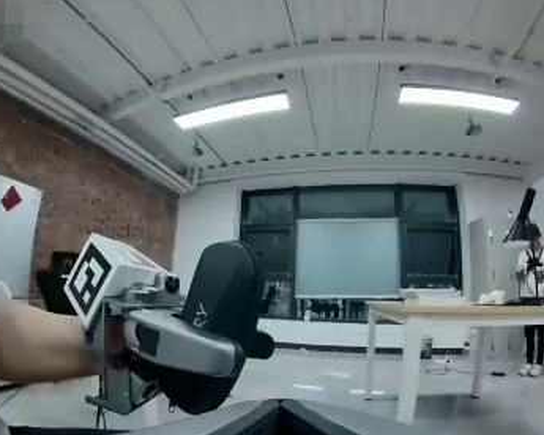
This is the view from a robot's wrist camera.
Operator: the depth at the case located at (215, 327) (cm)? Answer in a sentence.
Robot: Its depth is about 16.2 centimetres.
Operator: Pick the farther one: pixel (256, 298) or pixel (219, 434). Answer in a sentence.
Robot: That would be pixel (256, 298).
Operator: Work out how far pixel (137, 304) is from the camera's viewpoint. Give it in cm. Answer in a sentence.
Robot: It's 17.0 centimetres away.
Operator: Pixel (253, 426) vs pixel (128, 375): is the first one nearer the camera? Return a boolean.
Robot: True
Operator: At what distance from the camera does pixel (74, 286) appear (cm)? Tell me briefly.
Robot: Somewhere near 17.8 centimetres.
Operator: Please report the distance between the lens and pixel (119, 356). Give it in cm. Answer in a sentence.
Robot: That's 15.6 centimetres.
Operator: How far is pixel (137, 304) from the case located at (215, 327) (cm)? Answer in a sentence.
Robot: They're about 6.8 centimetres apart.
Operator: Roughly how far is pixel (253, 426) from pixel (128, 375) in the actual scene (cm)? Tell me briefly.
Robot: About 15.5 centimetres, straight-line.
